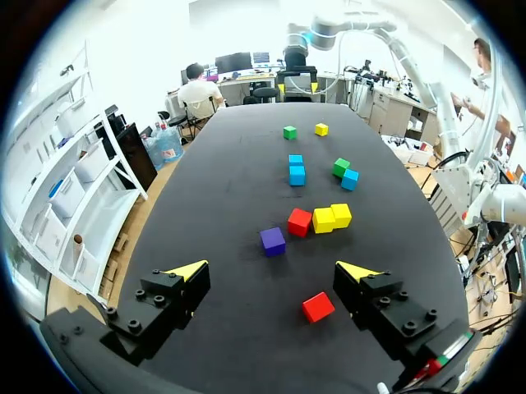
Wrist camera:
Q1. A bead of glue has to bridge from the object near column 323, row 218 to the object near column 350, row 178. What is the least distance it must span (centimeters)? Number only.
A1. 9.2

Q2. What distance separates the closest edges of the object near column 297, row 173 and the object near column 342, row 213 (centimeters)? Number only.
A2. 8.9

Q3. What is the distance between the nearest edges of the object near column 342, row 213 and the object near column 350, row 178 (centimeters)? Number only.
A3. 7.3

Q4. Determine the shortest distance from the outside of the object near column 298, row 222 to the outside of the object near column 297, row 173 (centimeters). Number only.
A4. 8.7

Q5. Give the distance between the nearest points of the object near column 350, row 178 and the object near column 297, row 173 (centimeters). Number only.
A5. 7.7

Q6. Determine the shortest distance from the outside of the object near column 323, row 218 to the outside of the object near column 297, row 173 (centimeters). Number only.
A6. 8.8

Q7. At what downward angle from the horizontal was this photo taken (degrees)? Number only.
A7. 46

